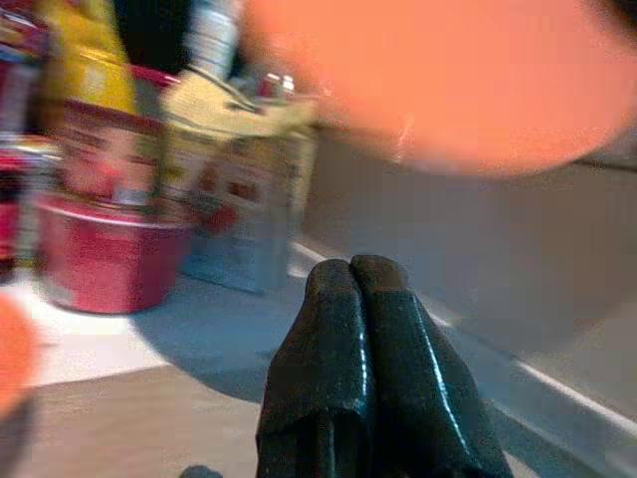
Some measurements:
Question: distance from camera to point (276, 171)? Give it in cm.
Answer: around 39.9 centimeters

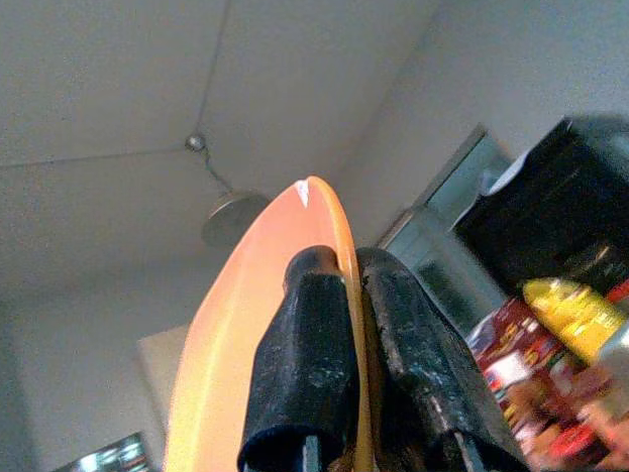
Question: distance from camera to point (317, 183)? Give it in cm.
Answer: around 12.7 centimeters

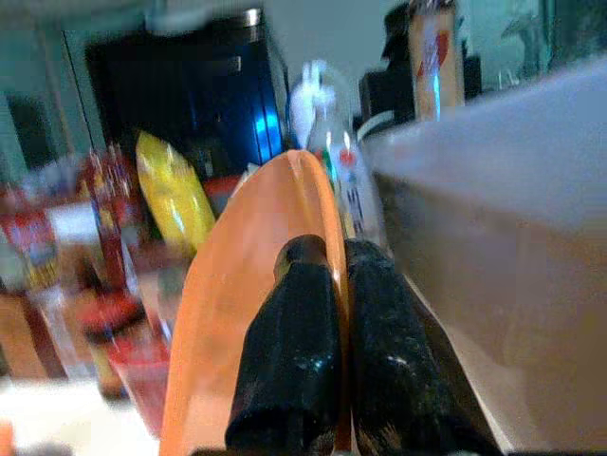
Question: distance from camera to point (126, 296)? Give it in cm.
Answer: around 42.6 centimeters

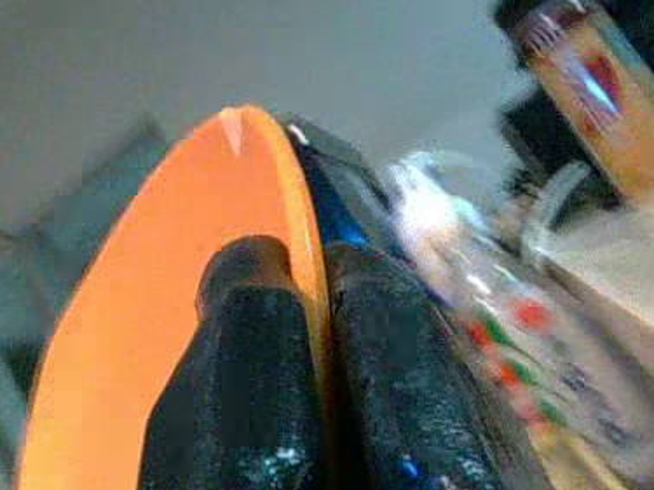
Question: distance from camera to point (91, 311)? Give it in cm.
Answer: around 22.2 centimeters

